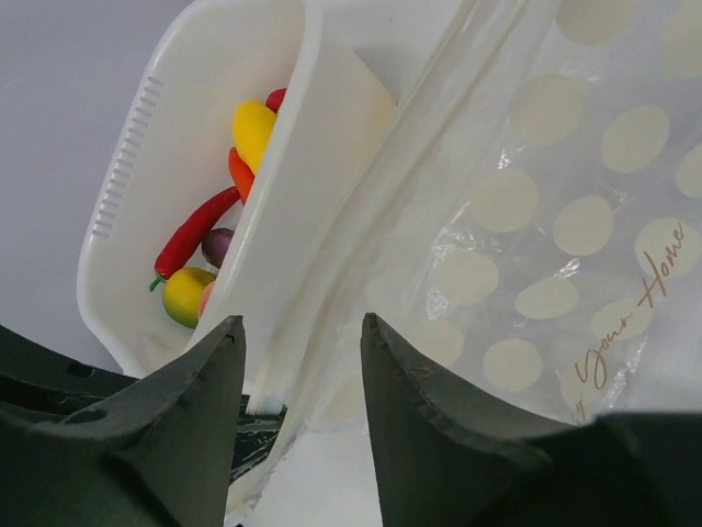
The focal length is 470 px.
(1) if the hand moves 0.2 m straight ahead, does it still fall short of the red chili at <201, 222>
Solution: Yes.
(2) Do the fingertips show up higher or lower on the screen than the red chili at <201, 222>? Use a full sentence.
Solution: The fingertips are lower in the 2D image.
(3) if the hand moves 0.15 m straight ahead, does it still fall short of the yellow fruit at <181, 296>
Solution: Yes.
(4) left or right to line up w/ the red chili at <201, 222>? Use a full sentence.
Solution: For alignment with the red chili at <201, 222>, the direction of travel is left.
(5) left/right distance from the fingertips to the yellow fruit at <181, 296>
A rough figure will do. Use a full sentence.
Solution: The side offset from the fingertips to the yellow fruit at <181, 296> works out to 5 in left.
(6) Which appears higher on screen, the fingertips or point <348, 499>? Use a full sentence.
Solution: In the picture, the fingertips appear higher than point <348, 499>.
